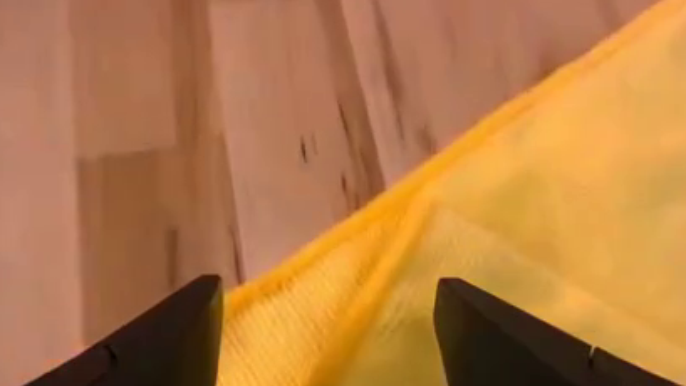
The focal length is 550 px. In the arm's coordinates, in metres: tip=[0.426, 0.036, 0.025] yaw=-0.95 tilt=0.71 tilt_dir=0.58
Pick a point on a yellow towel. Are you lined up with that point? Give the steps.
Yellow towel: at (618, 205)
Spot straight below the gripper: (325, 327)
Offset right in the picture ≈ 0.087 m
Offset up in the picture ≈ 0.035 m
Picture right, in the arm's axes = (cos(yaw), sin(yaw)) = (cos(-0.95), sin(-0.95)) = (0.582, -0.813)
Picture up, in the arm's axes = (-sin(yaw), cos(yaw)) = (0.813, 0.582)
Move = offset right · picture right + offset up · picture up = 0.087 · (0.582, -0.813) + 0.035 · (0.813, 0.582) = (0.079, -0.050) m
Goal = tip + move = (0.426, 0.036) + (0.079, -0.050) = (0.505, -0.014) m
Length of the move = √(0.079² + (-0.050)²) = 0.093 m
Lined up (within 0.02 m)? 0.093 ≥ 0.02, so no
